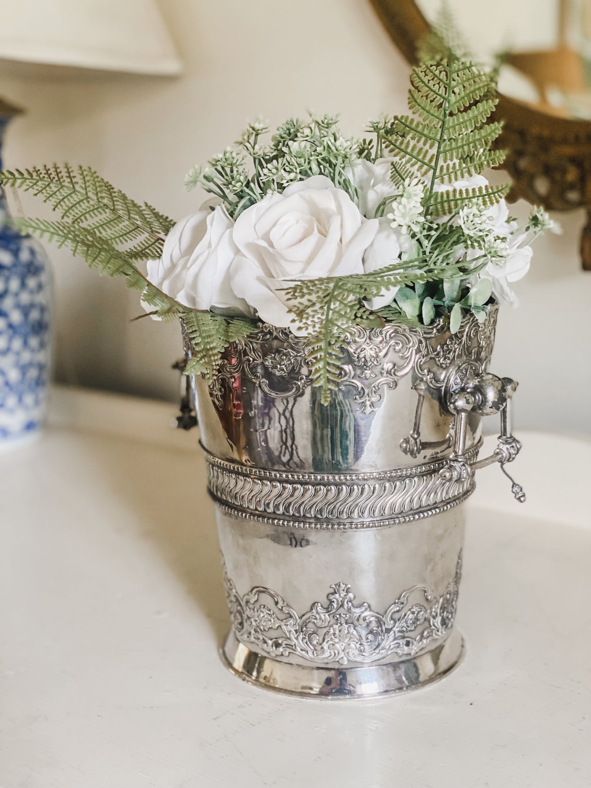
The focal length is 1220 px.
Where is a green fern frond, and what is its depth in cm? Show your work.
Location: (446, 129)
Opposite edges: (441, 214), (448, 21)
Size in pixels = sqrt((448 - 441)^2 + (214 - 21)^2) = 193 px
True size ≈ 11.3 cm
Distance from the camera = focal length * true size / size in pixels = 1220 * 11.3 / 193 = 71.4 cm
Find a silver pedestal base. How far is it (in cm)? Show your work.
Location: (343, 676)
Opposite edges: (232, 671), (457, 664)
Size in pixels = sqrt((457 - 232)^2 + (671 - 664)^2) = 225 px
True size ≈ 14.5 cm
Distance from the camera = focal length * true size / size in pixels = 1220 * 14.5 / 225 = 78.6 cm
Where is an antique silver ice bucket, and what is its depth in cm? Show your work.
Location: (348, 504)
Opposite edges: (313, 696), (380, 330)
Size in pixels = sqrt((380 - 313)^2 + (696 - 330)^2) = 372 px
True size ≈ 23.0 cm
Distance from the camera = focal length * true size / size in pixels = 1220 * 23.0 / 372 = 75.4 cm
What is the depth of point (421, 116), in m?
0.719
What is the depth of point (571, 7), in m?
0.976
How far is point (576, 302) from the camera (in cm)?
105.4
